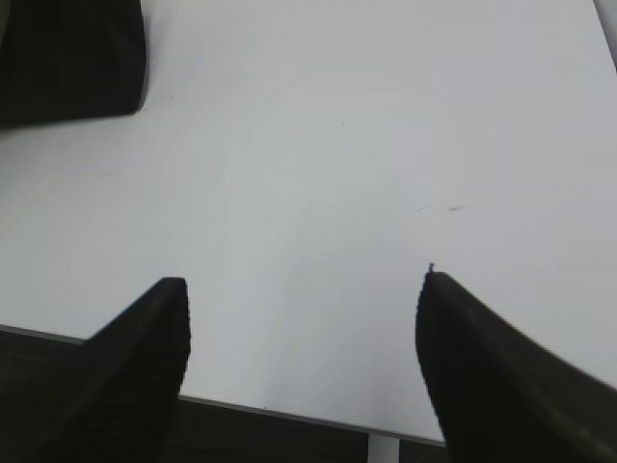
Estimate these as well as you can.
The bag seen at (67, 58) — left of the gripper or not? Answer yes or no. yes
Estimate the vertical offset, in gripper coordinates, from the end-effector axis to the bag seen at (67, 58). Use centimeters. It's 2.8 cm up in the gripper's frame.
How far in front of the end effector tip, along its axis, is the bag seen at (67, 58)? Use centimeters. The bag seen at (67, 58) is 31.0 cm ahead.
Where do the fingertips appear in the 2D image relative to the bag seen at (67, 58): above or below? The fingertips appear below the bag seen at (67, 58) in the 2D image.
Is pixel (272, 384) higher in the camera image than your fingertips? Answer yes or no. No.
